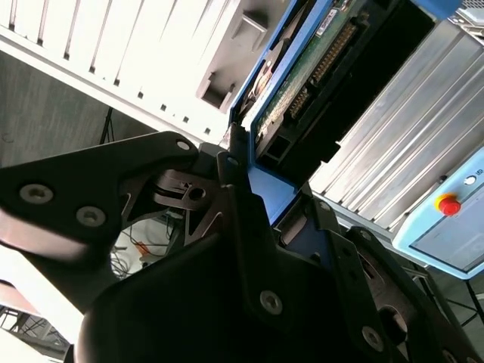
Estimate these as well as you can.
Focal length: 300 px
What's the grasp width for the red button? [centimeters] No need to be exact. -> Roughly 3 cm.
What distance is the red button from the camera at? [centimeters] No need to be exact. -> Roughly 48 cm.
